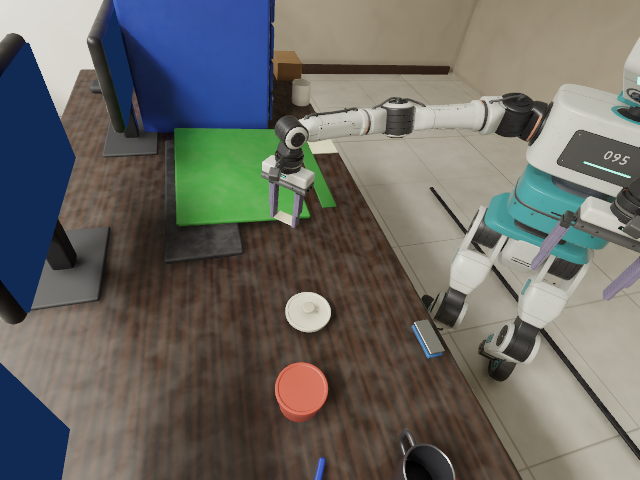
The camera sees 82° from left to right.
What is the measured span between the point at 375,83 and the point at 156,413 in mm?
3940

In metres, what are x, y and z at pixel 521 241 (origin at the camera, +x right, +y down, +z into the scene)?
(0.650, 0.005, 1.189)

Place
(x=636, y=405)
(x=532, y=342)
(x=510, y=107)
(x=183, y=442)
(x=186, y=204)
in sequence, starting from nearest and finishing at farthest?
(x=183, y=442), (x=510, y=107), (x=186, y=204), (x=532, y=342), (x=636, y=405)

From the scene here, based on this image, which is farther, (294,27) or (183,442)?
(294,27)

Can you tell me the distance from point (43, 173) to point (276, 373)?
66.9 centimetres

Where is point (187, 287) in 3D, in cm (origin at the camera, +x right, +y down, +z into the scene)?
(-33.9, 12.2, 94.4)

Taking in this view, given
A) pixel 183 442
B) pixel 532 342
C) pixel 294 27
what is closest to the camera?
pixel 183 442

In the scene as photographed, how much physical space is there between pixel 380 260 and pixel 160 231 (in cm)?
64.8

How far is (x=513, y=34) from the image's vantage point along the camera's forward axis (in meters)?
3.58

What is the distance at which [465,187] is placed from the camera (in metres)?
2.75

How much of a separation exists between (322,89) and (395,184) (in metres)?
1.61

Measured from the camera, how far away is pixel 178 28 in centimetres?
120.5

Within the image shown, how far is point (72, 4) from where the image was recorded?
2344 millimetres

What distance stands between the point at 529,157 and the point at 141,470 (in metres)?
1.10

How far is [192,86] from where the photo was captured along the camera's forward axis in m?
1.34

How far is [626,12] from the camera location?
103.74 inches

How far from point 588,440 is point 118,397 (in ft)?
5.84

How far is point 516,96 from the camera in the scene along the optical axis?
3.046 feet

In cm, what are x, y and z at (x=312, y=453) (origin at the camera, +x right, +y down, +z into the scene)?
(-1.4, 40.9, 70.7)

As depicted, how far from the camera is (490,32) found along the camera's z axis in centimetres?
384.8

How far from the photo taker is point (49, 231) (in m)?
0.80

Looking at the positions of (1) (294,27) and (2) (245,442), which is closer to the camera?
(2) (245,442)

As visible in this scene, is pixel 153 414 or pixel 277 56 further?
pixel 277 56
